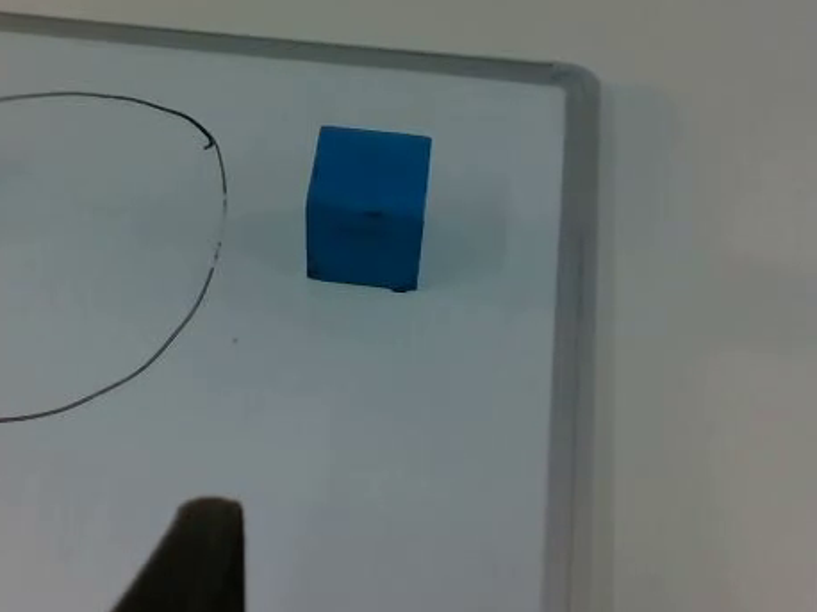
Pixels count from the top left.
Does the blue cube measure wider than 1 inch across? Answer in JSON.
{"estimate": true}
Give me the depth of the blue cube. Measure in inches. Answer in JSON.
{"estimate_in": 18}
